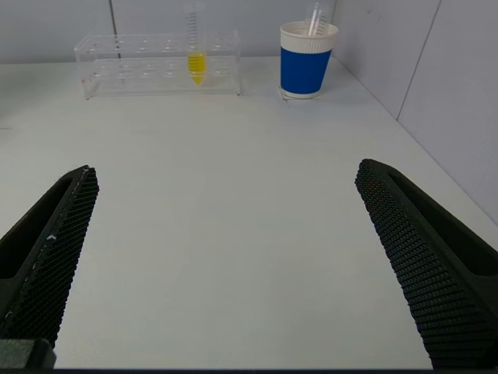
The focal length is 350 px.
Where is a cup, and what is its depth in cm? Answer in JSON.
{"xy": [305, 49], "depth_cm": 45.1}
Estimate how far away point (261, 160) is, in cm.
37.7
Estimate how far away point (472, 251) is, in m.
0.081
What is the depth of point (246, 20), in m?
0.636
